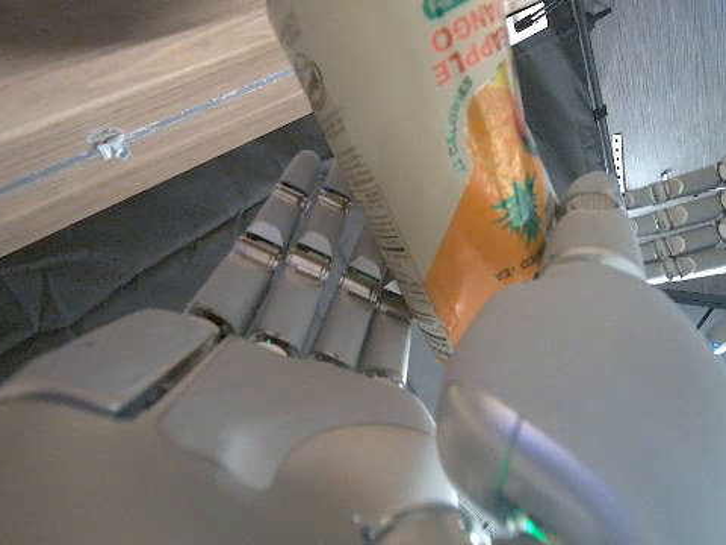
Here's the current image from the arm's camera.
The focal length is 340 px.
Prompt: Find out if the spot at pixel (x=626, y=65) is farther than 2000 millimetres from the camera
Answer yes or no.
Response: No

Prompt: So which is further, the spot at pixel (x=52, y=332) or the spot at pixel (x=688, y=117)?
Response: spot at pixel (x=688, y=117)

Prompt: Range to the spot at pixel (x=62, y=50)? [mm]
Response: 126

Prompt: Would you say the spot at pixel (x=654, y=244) sits under 600 millimetres away from the camera? Answer yes or no.
Response: Yes

